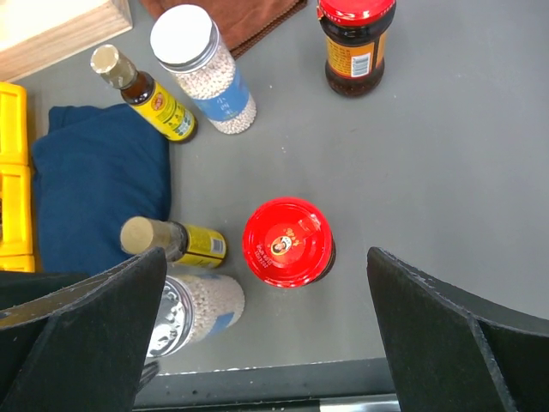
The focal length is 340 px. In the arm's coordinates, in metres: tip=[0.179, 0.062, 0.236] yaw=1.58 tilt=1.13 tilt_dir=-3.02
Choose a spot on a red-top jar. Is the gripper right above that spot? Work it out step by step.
Red-top jar: at (288, 246)
Going straight down, the gripper lands at: (296, 268)
Error right in the image ≈ -0.006 m
Error up in the image ≈ 0.015 m
Image right, in the arm's axes = (cos(yaw), sin(yaw)) = (cos(1.58), sin(1.58)) = (-0.009, 1.000)
Image up, in the arm's axes = (-sin(yaw), cos(yaw)) = (-1.000, -0.009)
Move = error right × image right + error up × image up = -0.006 × (-0.009, 1.000) + 0.015 × (-1.000, -0.009) = (-0.015, -0.006) m
Target = tip + move = (0.179, 0.062) + (-0.015, -0.006) = (0.164, 0.056) m
Distance to move = √((-0.015)² + (-0.006)²) = 0.016 m
Lined up (within 0.02 m)? 0.016 < 0.02, so yes
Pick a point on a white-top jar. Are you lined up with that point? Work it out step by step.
White-top jar: at (187, 45)
Going straight down, the gripper lands at: (296, 268)
Error right in the image ≈ -0.086 m
Error up in the image ≈ 0.182 m
Image right, in the arm's axes = (cos(yaw), sin(yaw)) = (cos(1.58), sin(1.58)) = (-0.009, 1.000)
Image up, in the arm's axes = (-sin(yaw), cos(yaw)) = (-1.000, -0.009)
Move = error right × image right + error up × image up = -0.086 × (-0.009, 1.000) + 0.182 × (-1.000, -0.009) = (-0.181, -0.088) m
Target = tip + move = (0.179, 0.062) + (-0.181, -0.088) = (-0.002, -0.026) m
Distance to move = √((-0.181)² + (-0.088)²) = 0.201 m
Lined up (within 0.02 m)? 0.201 ≥ 0.02, so no
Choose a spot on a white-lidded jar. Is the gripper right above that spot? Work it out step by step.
White-lidded jar: at (201, 305)
Going straight down, the gripper lands at: (296, 268)
Error right in the image ≈ -0.076 m
Error up in the image ≈ -0.027 m
Image right, in the arm's axes = (cos(yaw), sin(yaw)) = (cos(1.58), sin(1.58)) = (-0.009, 1.000)
Image up, in the arm's axes = (-sin(yaw), cos(yaw)) = (-1.000, -0.009)
Move = error right × image right + error up × image up = -0.076 × (-0.009, 1.000) + (-0.027) × (-1.000, -0.009) = (0.028, -0.076) m
Target = tip + move = (0.179, 0.062) + (0.028, -0.076) = (0.207, -0.014) m
Distance to move = √(0.028² + (-0.076)²) = 0.081 m
Lined up (within 0.02 m)? 0.081 ≥ 0.02, so no
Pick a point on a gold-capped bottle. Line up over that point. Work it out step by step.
Gold-capped bottle: at (141, 92)
Going straight down, the gripper lands at: (296, 268)
Error right in the image ≈ -0.152 m
Error up in the image ≈ 0.170 m
Image right, in the arm's axes = (cos(yaw), sin(yaw)) = (cos(1.58), sin(1.58)) = (-0.009, 1.000)
Image up, in the arm's axes = (-sin(yaw), cos(yaw)) = (-1.000, -0.009)
Move = error right × image right + error up × image up = -0.152 × (-0.009, 1.000) + 0.170 × (-1.000, -0.009) = (-0.169, -0.154) m
Target = tip + move = (0.179, 0.062) + (-0.169, -0.154) = (0.010, -0.092) m
Distance to move = √((-0.169)² + (-0.154)²) = 0.229 m
Lined up already (within 0.02 m)? 0.229 ≥ 0.02, so no
